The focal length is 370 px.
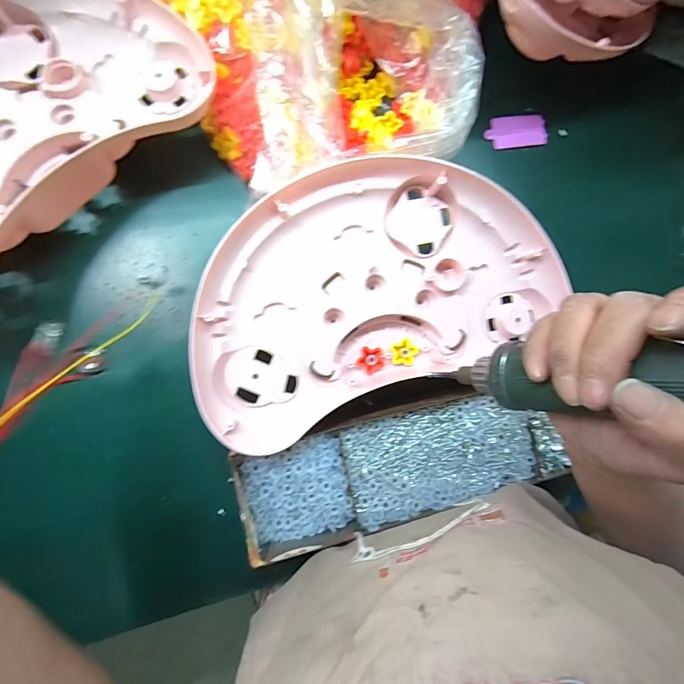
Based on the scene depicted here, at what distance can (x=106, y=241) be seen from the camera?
1.208ft

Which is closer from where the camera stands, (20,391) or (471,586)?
(471,586)

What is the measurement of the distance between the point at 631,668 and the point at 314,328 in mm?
280

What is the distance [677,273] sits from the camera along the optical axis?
1.564 ft

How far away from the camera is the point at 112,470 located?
35.6 centimetres

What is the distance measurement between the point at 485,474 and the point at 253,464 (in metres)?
0.222

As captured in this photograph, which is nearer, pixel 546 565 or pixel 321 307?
pixel 546 565

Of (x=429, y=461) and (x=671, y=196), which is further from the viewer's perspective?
(x=671, y=196)

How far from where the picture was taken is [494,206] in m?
0.340

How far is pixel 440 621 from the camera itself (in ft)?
0.617

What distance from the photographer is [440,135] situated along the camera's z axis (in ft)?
1.134

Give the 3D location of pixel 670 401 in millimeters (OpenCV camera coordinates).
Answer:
(129, 23, 145)

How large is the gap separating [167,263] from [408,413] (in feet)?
0.903

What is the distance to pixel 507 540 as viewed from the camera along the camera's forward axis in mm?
220

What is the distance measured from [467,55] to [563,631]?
42.4 cm

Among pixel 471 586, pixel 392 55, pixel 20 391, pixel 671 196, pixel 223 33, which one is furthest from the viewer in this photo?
pixel 671 196

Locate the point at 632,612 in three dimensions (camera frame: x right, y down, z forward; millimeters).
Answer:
(141, 131, 179)

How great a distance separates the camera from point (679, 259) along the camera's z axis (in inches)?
18.47

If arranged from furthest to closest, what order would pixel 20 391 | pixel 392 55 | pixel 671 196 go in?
pixel 671 196 > pixel 392 55 > pixel 20 391

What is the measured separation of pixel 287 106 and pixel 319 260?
5.00 inches

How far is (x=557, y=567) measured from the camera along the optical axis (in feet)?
0.657

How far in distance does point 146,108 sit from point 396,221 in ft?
0.815

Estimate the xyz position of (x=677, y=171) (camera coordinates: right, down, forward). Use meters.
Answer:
(0.423, -0.215, 0.465)
